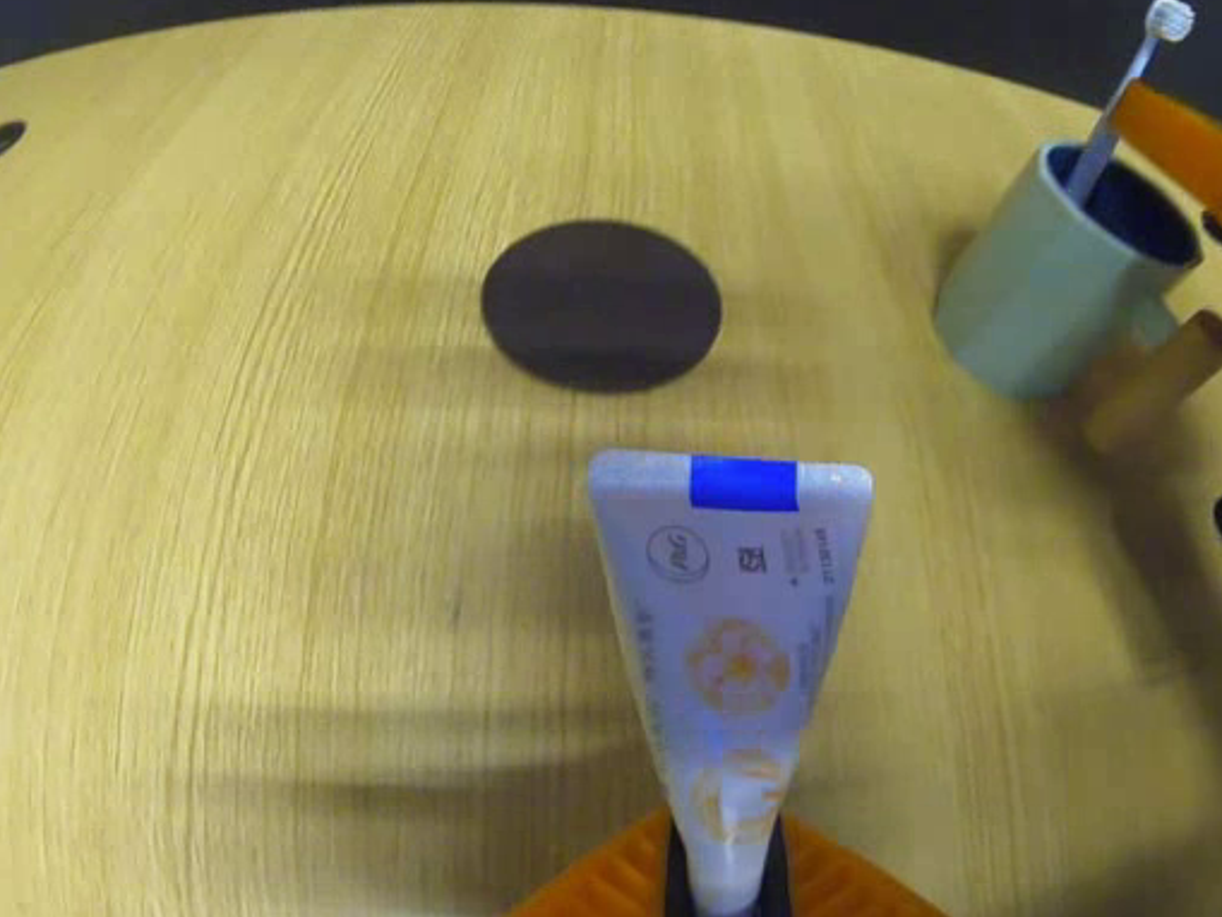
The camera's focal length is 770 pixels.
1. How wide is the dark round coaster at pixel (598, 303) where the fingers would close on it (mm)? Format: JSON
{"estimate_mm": 87}
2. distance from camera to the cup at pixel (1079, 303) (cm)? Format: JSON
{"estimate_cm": 24.9}
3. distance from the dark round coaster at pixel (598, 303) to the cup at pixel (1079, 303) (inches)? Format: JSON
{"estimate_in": 6.9}
